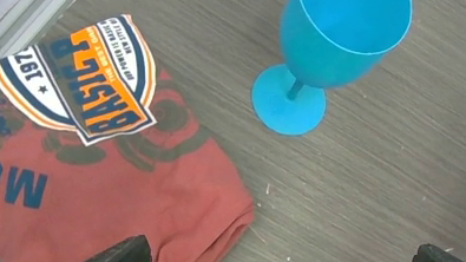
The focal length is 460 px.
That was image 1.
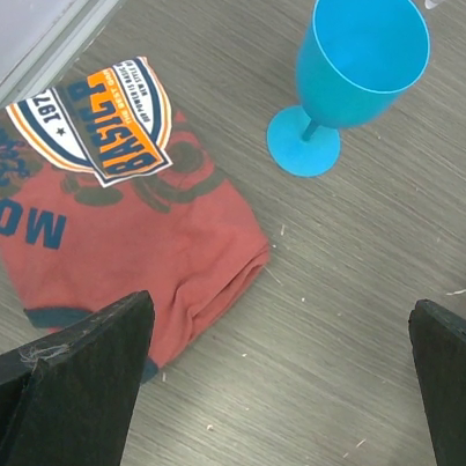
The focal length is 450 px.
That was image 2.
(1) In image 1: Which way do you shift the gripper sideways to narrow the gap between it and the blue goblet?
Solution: Right.
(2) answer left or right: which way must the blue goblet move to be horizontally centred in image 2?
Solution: Left.
